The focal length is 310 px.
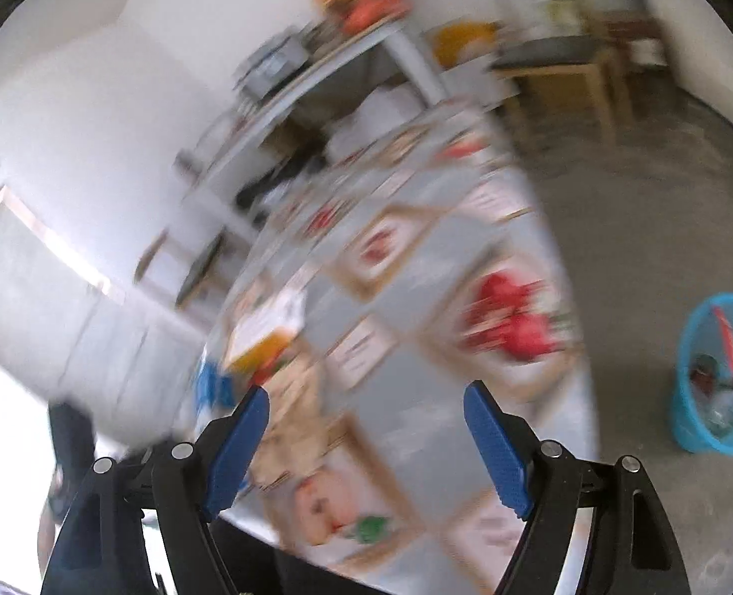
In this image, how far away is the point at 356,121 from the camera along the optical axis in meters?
1.34

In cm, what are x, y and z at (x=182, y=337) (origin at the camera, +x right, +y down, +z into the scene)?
(-122.6, 25.3, 178.5)

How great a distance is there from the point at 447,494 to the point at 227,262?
1.79m

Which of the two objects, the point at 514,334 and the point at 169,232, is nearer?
the point at 514,334

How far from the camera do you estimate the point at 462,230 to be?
289 millimetres

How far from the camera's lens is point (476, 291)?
23.4 centimetres

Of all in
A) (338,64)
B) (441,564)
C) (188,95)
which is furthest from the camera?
(188,95)

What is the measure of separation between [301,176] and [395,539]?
1.40m

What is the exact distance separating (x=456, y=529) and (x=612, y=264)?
0.78 m

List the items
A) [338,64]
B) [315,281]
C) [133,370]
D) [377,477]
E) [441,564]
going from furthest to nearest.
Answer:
[133,370], [338,64], [315,281], [377,477], [441,564]

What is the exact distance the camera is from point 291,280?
0.48m

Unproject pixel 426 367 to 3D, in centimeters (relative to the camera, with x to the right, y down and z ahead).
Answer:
(4.5, 5.2, 22.5)

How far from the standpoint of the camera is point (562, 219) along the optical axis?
0.78 metres

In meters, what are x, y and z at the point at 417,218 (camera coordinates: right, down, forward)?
(0.061, -0.094, 0.355)

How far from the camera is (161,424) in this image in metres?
1.50

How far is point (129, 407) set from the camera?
137.2 cm

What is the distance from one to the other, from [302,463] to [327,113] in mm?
2312

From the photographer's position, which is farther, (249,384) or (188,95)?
(188,95)

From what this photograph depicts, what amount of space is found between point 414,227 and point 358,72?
6.509ft

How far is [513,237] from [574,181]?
88.1 cm

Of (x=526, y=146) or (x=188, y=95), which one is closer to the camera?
(x=526, y=146)

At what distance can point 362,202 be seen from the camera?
48.5 centimetres

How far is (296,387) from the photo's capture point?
31.0 centimetres
